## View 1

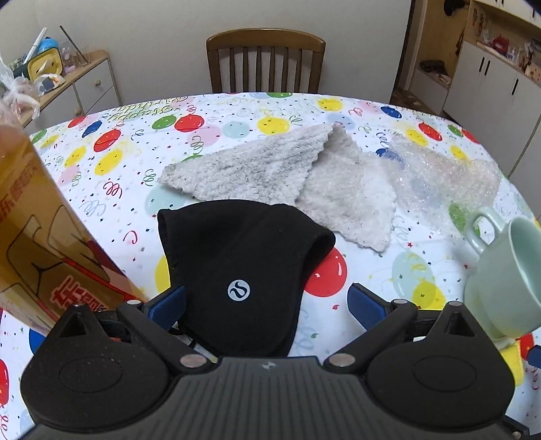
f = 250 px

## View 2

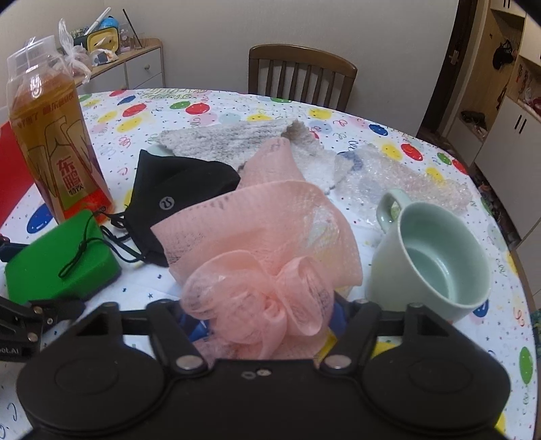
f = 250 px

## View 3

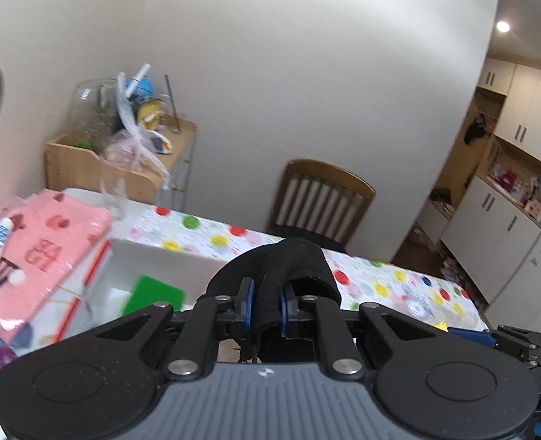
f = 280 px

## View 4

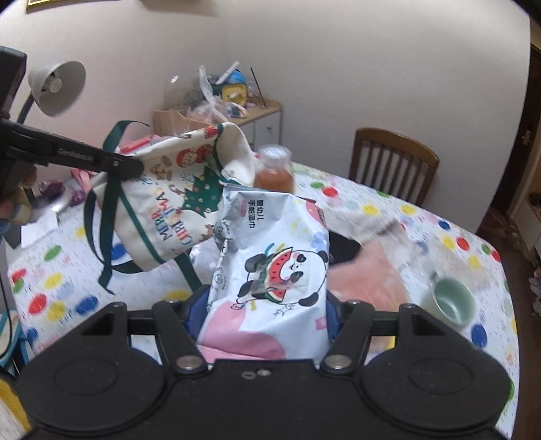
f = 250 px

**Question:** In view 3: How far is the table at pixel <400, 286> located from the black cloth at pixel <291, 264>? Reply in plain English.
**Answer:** They're about 65.6 cm apart.

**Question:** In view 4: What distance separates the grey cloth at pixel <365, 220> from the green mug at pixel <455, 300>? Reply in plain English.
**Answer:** It's about 24.4 cm.

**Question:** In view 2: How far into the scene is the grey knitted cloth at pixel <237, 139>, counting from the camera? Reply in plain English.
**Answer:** That's 28.7 cm.

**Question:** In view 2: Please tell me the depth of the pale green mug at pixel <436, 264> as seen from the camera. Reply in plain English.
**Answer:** That's 17.6 cm.

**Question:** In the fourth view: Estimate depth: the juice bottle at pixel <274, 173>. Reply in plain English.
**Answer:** Somewhere near 34.3 cm.

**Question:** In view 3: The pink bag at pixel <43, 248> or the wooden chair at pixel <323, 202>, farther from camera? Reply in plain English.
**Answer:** It's the wooden chair.

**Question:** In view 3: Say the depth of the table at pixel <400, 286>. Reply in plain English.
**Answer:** It's 68.2 cm away.

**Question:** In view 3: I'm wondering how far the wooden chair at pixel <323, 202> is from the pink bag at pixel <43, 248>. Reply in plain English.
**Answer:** They're about 120.7 cm apart.

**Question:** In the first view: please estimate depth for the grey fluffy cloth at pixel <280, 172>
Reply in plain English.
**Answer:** 22.8 cm from the camera.

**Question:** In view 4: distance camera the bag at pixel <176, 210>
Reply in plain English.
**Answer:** About 26.0 cm.

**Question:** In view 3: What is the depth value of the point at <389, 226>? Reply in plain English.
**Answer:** 150.7 cm, roughly.

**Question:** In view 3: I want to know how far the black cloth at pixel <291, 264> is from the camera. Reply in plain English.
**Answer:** Estimated at 14.1 cm.

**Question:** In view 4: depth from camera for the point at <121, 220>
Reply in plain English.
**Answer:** Maybe 22.9 cm.

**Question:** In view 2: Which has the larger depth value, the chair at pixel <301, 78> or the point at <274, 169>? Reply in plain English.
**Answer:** The chair at pixel <301, 78> lies farther out.

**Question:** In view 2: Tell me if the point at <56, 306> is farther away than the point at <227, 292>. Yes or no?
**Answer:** yes

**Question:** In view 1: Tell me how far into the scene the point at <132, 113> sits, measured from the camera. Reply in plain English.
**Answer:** Somewhere near 34.5 cm.

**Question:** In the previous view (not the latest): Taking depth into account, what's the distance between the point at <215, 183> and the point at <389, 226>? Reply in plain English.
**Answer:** About 97.8 cm.

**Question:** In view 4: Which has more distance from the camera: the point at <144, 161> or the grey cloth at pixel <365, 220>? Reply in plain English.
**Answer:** My answer is the grey cloth at pixel <365, 220>.

